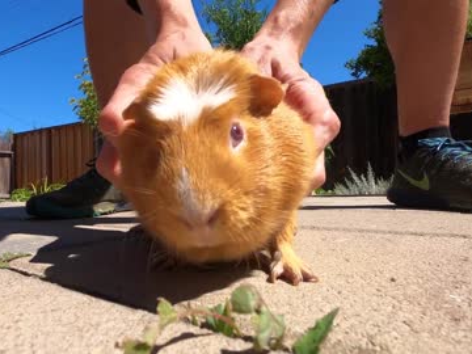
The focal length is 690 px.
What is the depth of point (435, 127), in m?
1.012
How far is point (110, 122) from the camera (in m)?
0.581
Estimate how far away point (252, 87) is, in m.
0.581
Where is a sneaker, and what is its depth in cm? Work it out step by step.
Location: (79, 198)
Edge pixels: (26, 207), (118, 192)
Size in pixels = sqrt((118 - 26)^2 + (207 - 192)^2) = 93 px
Actual size: about 15.0 cm
Distance = focal length * actual size / size in pixels = 690 * 15.0 / 93 = 111.3 cm
